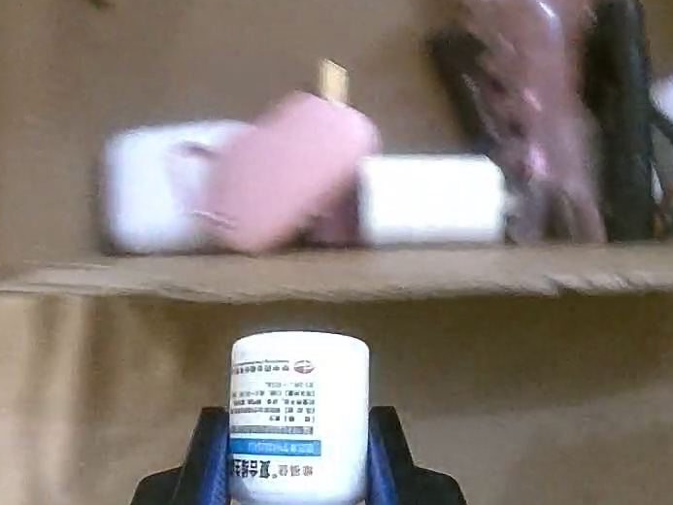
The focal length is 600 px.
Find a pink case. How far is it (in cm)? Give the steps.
Location: (304, 180)
Opposite edges: (207, 232), (360, 114)
Apparent span = √((360 − 207)² + (232 − 114)²) = 193 px
Real span ≈ 5.7 cm
Depth = focal length × real span ÷ apparent span = 600 × 5.7 ÷ 193 = 17.7 cm
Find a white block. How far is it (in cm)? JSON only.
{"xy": [430, 201], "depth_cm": 17.3}
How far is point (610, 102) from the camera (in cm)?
17.8
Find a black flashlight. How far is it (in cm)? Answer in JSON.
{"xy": [620, 131], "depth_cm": 17.7}
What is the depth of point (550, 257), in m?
0.146
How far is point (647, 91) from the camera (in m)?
0.174
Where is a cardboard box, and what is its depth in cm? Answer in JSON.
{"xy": [401, 277], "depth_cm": 12.1}
